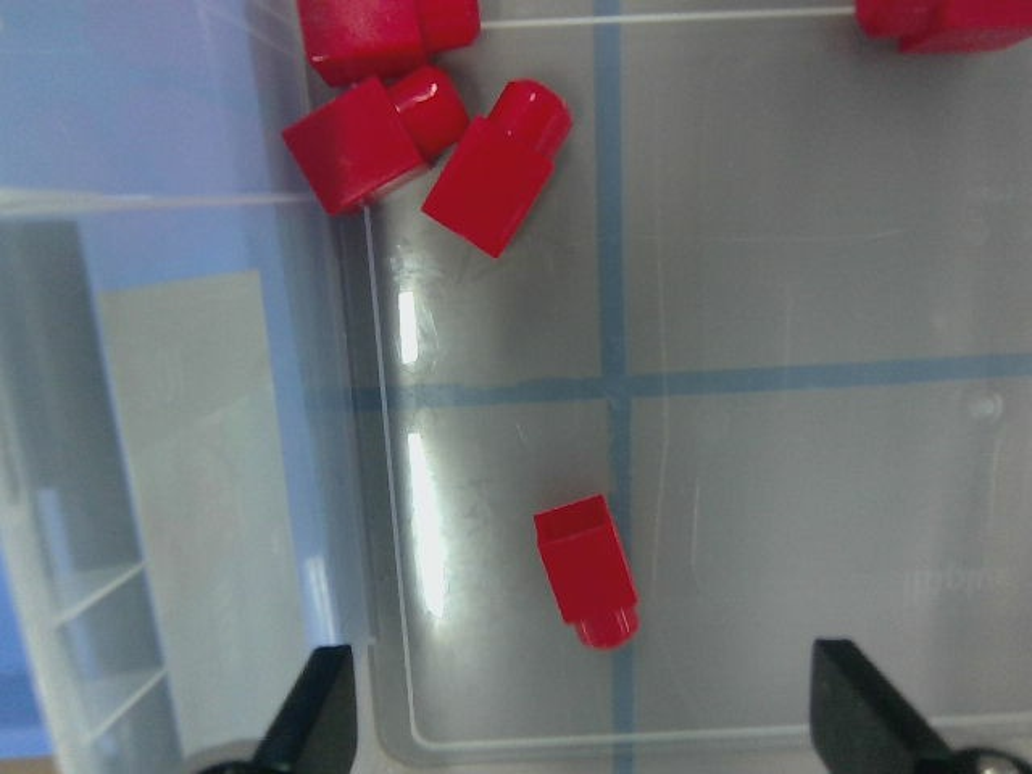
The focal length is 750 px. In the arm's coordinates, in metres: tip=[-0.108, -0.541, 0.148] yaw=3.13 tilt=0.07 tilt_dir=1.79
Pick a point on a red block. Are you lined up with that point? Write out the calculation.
Red block: pixel (578, 540)
Where the gripper would land: (546, 460)
Offset right in the image: about 0.010 m
Offset up in the image: about -0.023 m
Image right, in the arm's axes = (cos(yaw), sin(yaw)) = (cos(3.13), sin(3.13)) = (-1.000, 0.012)
Image up, in the arm's axes = (-sin(yaw), cos(yaw)) = (-0.012, -1.000)
Move = offset right * image right + offset up * image up = 0.010 * (-1.000, 0.012) + (-0.023) * (-0.012, -1.000) = (-0.010, 0.023) m
Goal = tip + move = (-0.108, -0.541) + (-0.010, 0.023) = (-0.118, -0.518) m
Distance to move = sqrt((-0.010)^2 + 0.023^2) = 0.025 m
Lined up (within 0.02 m)? 0.025 >= 0.02, so no
